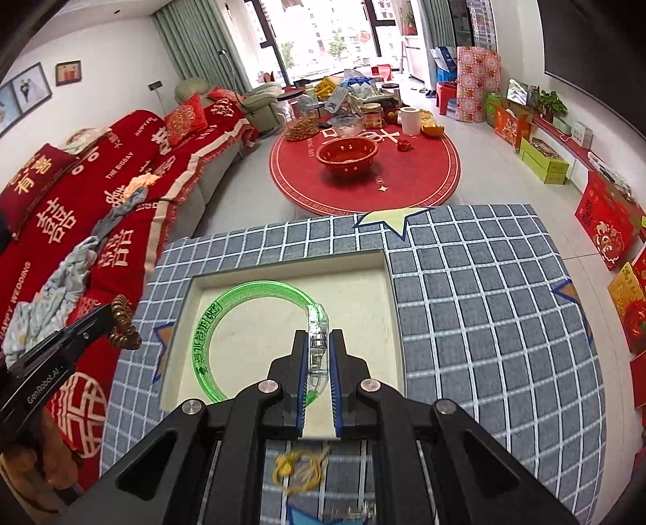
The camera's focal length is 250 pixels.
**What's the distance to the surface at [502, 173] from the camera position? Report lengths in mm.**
That's 1148 millimetres.

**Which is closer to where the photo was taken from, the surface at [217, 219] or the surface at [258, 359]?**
the surface at [258, 359]

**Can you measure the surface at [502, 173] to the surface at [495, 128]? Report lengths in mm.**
They're about 774 millimetres apart.

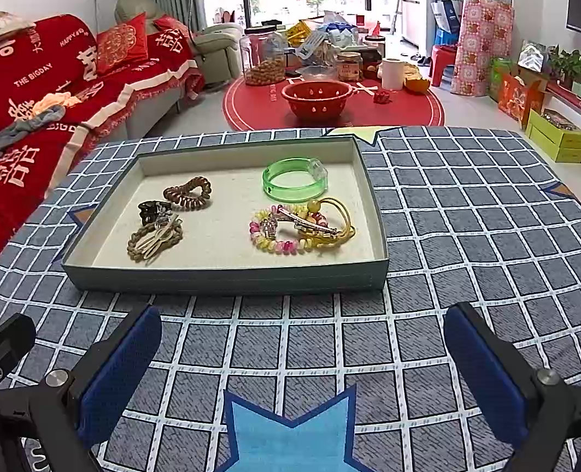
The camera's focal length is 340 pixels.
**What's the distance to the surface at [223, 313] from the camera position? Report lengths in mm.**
That's 256 millimetres.

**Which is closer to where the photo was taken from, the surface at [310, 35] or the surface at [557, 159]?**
the surface at [310, 35]

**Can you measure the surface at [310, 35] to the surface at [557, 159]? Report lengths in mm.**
They're about 1431 millimetres apart.

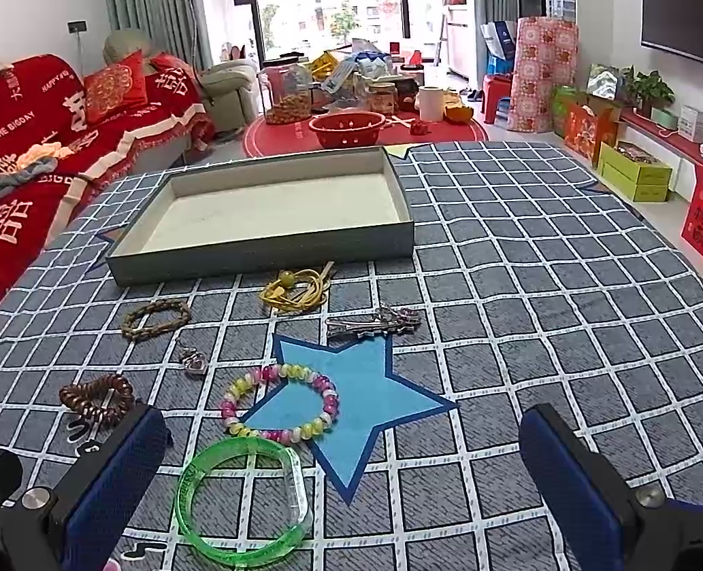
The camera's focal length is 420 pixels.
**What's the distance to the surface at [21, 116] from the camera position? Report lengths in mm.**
That's 1379 millimetres.

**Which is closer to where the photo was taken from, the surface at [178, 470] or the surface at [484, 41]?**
the surface at [178, 470]

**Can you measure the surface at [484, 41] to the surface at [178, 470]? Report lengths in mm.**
They're about 3552 millimetres apart.

